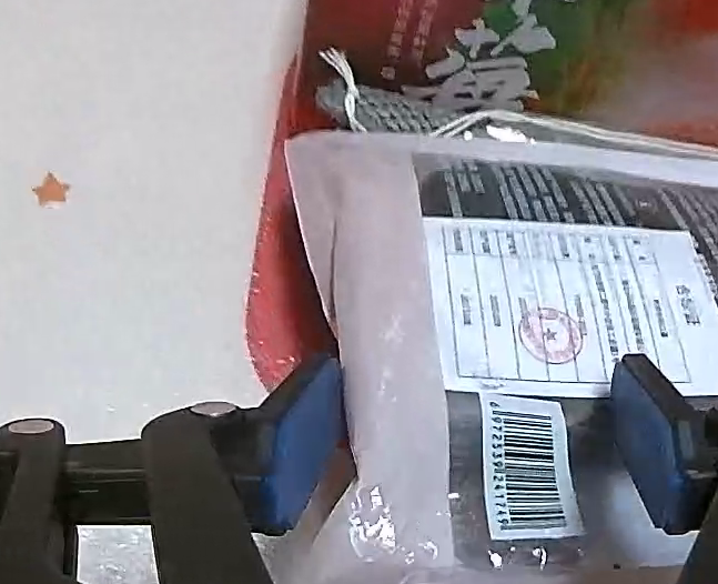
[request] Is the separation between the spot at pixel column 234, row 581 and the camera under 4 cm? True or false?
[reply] False.
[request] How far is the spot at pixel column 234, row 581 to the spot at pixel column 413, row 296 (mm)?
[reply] Approx. 96 mm.
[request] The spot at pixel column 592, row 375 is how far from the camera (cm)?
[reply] Approx. 15.5 cm.
